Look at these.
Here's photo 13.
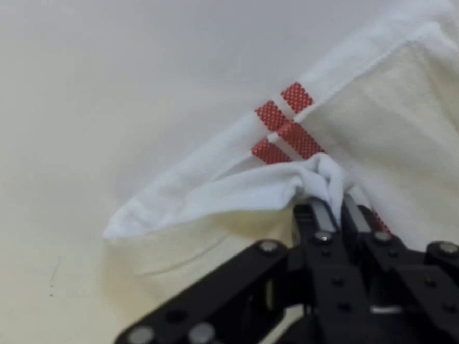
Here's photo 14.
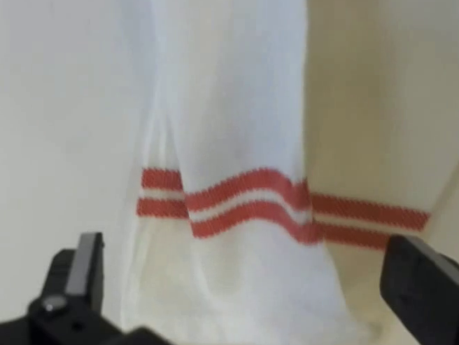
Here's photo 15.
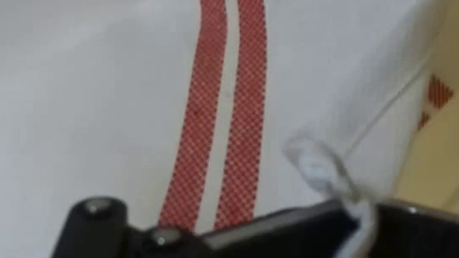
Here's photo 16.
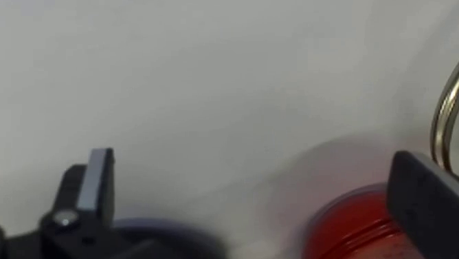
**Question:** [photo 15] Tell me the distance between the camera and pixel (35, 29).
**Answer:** 25.1 centimetres

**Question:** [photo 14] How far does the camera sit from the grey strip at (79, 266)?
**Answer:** 12.9 centimetres

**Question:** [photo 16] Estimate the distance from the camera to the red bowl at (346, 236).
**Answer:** 43.7 centimetres

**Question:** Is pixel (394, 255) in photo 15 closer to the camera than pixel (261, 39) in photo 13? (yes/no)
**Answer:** Yes

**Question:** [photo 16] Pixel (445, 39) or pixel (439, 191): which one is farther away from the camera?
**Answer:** Pixel (445, 39)

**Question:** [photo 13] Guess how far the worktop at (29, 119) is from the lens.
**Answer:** 19.2 centimetres

